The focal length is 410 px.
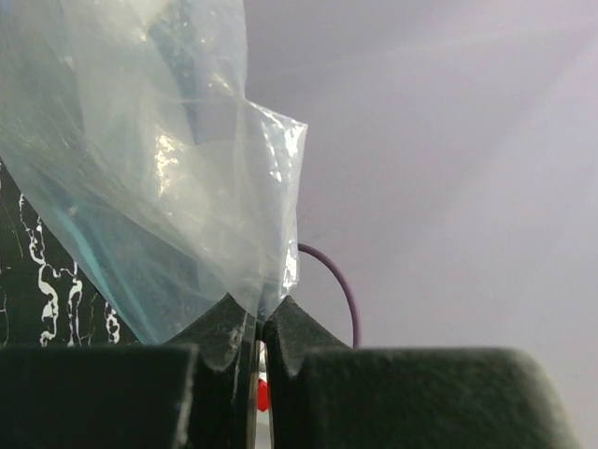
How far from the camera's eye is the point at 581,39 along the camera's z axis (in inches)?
27.15

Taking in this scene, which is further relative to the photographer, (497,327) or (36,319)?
(497,327)

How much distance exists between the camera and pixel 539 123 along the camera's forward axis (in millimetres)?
702

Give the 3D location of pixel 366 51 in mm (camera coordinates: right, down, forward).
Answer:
(126, -326, 777)

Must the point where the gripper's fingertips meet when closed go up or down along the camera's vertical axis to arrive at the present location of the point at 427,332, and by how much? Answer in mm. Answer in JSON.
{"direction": "down", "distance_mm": 173}

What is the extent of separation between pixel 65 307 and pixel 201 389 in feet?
1.698

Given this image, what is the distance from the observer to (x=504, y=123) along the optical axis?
0.715 meters

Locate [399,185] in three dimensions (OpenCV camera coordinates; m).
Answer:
(0.182, -0.071, 0.757)

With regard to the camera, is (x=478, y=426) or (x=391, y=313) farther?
(x=391, y=313)

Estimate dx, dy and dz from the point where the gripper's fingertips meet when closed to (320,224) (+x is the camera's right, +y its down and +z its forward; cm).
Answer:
(5.3, -2.1, 64.5)

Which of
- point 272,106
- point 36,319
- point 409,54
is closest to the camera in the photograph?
point 36,319

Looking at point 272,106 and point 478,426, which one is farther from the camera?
point 272,106

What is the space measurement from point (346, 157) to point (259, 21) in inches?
13.51

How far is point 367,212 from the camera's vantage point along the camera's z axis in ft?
2.527

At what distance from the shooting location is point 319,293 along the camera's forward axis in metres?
0.791

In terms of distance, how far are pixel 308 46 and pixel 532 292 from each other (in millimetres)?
603

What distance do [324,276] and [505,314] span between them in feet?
1.036

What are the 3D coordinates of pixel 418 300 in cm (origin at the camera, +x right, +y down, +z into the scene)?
(21.3, 13.7, 74.4)

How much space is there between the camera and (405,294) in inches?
29.54

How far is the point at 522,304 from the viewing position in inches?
27.66

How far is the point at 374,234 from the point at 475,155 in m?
0.219

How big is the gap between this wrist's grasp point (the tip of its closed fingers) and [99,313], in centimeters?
46.7

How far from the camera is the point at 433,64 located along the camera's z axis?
2.447 feet

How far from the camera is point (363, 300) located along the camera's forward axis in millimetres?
770

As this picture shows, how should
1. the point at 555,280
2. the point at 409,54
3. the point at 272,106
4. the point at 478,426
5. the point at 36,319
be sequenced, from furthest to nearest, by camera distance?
the point at 272,106
the point at 409,54
the point at 555,280
the point at 36,319
the point at 478,426

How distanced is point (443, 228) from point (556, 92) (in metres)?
0.284

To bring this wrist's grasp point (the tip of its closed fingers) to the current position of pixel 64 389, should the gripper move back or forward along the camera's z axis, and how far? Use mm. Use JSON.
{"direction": "back", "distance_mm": 118}
